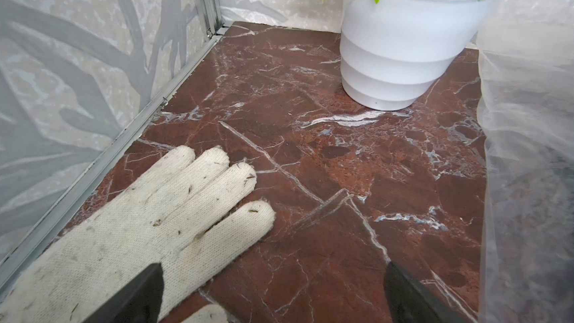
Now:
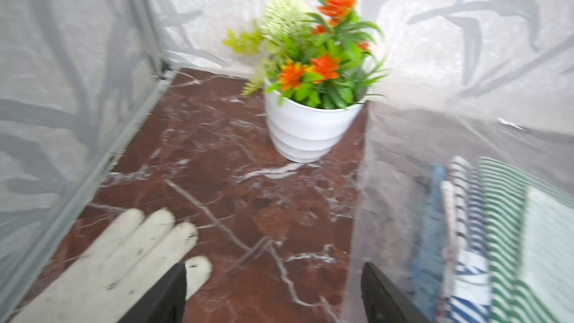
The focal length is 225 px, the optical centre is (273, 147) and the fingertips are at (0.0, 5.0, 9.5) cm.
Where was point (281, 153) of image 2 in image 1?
[357, 98]
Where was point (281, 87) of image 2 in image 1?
out of view
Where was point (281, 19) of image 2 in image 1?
out of view
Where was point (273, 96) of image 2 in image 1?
out of view
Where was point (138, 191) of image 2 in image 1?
[190, 130]
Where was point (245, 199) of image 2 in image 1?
[313, 146]
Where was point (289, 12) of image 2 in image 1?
out of view
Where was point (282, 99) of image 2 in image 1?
out of view
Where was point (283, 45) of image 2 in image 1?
out of view
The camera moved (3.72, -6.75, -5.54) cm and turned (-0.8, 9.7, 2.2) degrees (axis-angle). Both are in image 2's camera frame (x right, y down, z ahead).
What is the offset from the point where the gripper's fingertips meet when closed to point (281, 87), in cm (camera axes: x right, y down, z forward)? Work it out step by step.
In image 1: out of view, so can't triangulate
Depth: about 23.2 cm
Right of the camera: about 0.9 cm
Down from the camera: about -5.8 cm
Offset = (right, down, depth) - fingertips = (0.9, -5.8, 23.2) - (0.0, 5.0, 9.5) = (0.9, -10.8, 13.7) cm
Between the fingers? no
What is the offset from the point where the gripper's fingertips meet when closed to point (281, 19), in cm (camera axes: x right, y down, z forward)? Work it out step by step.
In image 1: out of view, so can't triangulate
Depth: about 24.6 cm
Right of the camera: about 1.0 cm
Down from the camera: about -13.1 cm
Offset = (right, down, depth) - fingertips = (1.0, -13.1, 24.6) - (0.0, 5.0, 9.5) = (1.0, -18.1, 15.1) cm
Between the fingers? no
